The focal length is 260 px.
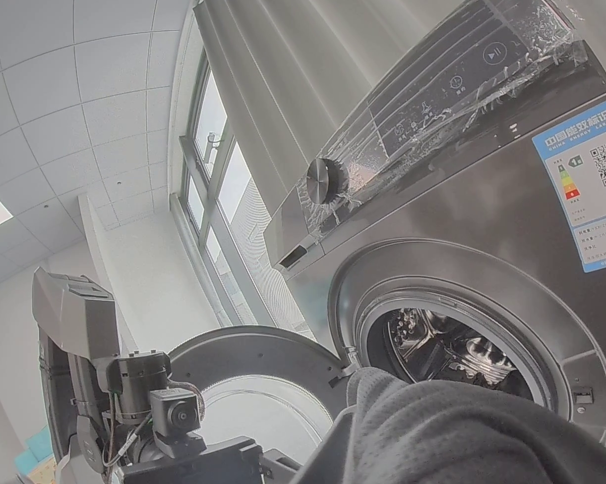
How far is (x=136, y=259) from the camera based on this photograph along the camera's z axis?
3613 millimetres

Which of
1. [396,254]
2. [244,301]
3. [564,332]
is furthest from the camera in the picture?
[244,301]

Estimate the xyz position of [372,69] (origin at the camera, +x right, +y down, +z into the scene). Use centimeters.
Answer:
(17.7, -52.0, 67.8)

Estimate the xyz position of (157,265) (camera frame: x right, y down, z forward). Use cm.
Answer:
(-214.3, 29.1, 369.1)

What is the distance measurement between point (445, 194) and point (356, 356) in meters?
0.356

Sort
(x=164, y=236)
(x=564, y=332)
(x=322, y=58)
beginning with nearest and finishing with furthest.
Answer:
(x=564, y=332)
(x=322, y=58)
(x=164, y=236)

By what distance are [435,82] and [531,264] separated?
17.0cm

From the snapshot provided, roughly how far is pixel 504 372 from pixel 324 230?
499 millimetres

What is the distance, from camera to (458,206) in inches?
7.64

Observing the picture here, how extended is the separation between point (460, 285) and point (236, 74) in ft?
4.700

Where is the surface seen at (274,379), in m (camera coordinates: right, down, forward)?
(-0.058, 0.234, 0.415)

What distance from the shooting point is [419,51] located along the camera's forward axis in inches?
7.24

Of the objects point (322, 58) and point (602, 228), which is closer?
point (602, 228)

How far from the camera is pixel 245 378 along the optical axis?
16.06 inches

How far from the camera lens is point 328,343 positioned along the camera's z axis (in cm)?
50.4

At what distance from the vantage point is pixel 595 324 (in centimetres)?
10.8

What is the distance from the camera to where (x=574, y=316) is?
0.125 metres

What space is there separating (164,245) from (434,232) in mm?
4230

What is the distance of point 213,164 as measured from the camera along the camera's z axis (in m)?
2.559

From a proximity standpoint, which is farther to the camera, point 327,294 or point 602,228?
point 327,294

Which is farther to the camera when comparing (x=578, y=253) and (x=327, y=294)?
(x=327, y=294)

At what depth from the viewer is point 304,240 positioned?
1.360 feet

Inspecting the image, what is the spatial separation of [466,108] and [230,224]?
2.839m
